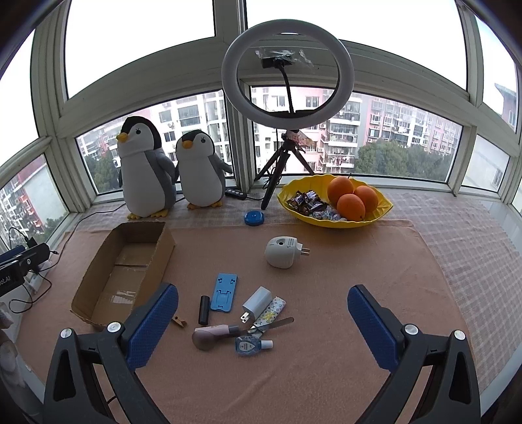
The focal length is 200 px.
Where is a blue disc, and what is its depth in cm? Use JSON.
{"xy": [254, 218], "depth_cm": 48.5}
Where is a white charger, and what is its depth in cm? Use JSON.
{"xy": [283, 249], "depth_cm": 35.9}
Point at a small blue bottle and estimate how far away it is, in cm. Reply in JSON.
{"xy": [247, 345], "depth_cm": 25.7}
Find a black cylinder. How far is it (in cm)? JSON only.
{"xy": [205, 301], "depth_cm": 32.1}
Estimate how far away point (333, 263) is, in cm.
38.2
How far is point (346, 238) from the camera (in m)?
0.433
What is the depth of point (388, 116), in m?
0.490
